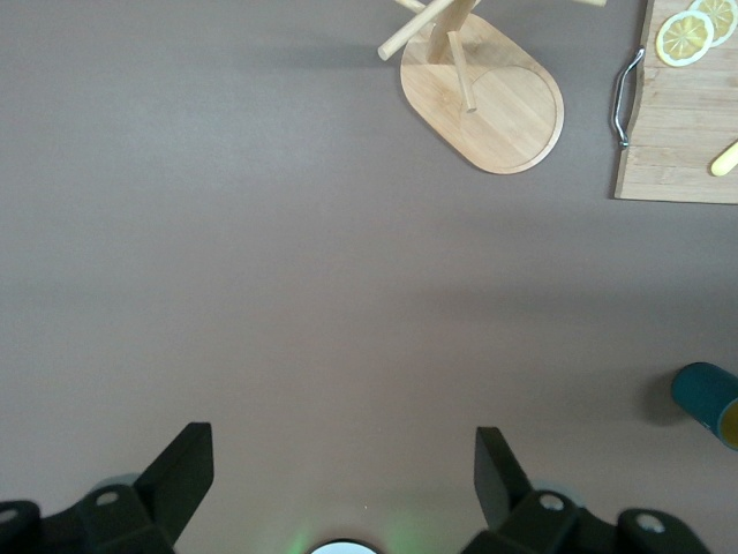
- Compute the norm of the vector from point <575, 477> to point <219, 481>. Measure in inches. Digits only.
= 21.6
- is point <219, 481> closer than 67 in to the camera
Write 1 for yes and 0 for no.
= 1
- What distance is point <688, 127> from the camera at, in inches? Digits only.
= 21.3
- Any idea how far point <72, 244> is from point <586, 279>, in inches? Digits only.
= 27.7
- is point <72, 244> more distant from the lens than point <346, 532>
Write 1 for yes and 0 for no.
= 0
